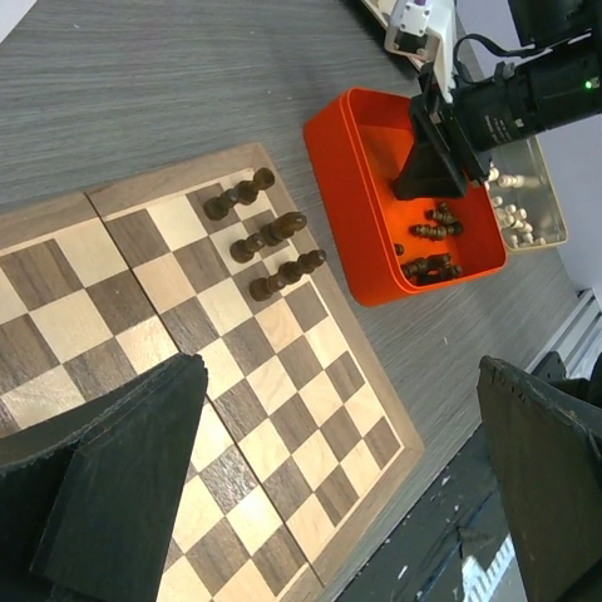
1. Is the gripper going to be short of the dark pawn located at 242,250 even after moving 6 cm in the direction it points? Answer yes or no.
Yes
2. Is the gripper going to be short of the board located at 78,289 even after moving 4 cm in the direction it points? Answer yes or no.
Yes
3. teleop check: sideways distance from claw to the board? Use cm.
Left by 14.3 cm
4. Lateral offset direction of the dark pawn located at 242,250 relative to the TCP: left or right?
Left
